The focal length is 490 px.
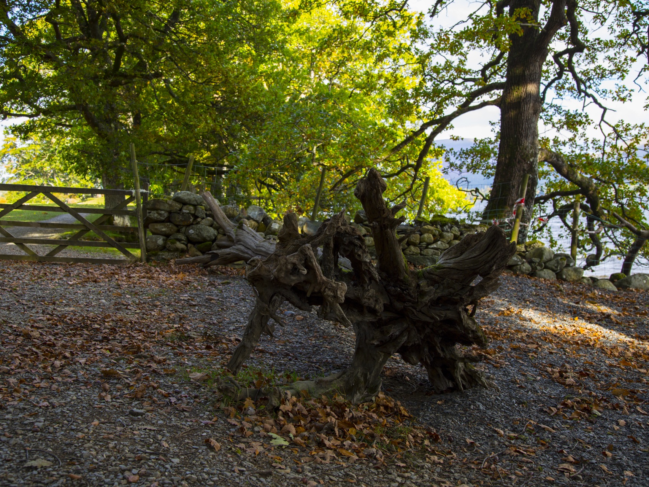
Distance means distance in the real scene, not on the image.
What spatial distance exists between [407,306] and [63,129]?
16332 mm

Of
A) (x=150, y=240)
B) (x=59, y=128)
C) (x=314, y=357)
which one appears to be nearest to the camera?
(x=314, y=357)

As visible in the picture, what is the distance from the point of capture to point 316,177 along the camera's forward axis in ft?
50.2

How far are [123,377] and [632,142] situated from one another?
55.4 feet

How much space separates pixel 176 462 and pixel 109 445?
487 millimetres

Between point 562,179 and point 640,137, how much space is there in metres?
2.54

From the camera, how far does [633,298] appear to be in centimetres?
1118

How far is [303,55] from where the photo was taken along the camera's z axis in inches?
833

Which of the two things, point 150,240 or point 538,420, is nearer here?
point 538,420

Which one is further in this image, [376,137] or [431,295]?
[376,137]

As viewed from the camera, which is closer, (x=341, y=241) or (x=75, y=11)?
(x=341, y=241)

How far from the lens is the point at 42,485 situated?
2776mm

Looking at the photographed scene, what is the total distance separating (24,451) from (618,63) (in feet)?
61.3

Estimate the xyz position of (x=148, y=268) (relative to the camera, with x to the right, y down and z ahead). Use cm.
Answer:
(-367, 52, 1005)

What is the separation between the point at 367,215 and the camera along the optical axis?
15.2 ft

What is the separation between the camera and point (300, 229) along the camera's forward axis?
35.4 feet

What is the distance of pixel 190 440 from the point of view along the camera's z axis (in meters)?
3.53

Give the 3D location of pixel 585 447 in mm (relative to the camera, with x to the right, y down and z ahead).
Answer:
(2329, 1817, 4363)

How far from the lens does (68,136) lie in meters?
16.9

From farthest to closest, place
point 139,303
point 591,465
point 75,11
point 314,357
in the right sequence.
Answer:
1. point 75,11
2. point 139,303
3. point 314,357
4. point 591,465

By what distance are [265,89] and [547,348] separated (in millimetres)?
16013

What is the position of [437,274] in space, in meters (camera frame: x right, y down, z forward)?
(1.14, 0.31, 4.92)

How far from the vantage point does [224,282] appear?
9.29 meters
